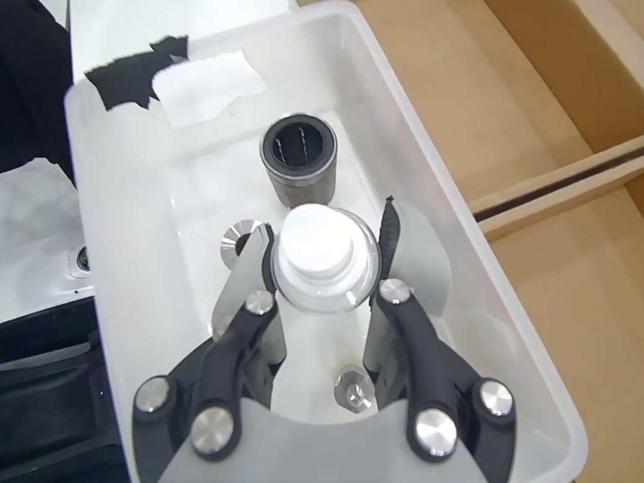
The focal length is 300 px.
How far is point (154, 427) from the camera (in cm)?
6.3
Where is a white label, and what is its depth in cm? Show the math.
Pixel: (207, 84)
Endpoints: (163, 107), (249, 64)
Size in pixels = √((249 − 163)² + (107 − 64)²) = 96 px
True size ≈ 7.4 cm
Depth = focal length × true size ÷ size in pixels = 300 × 7.4 ÷ 96 = 23.1 cm
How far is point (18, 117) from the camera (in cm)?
35.8
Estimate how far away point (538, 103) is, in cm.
28.4
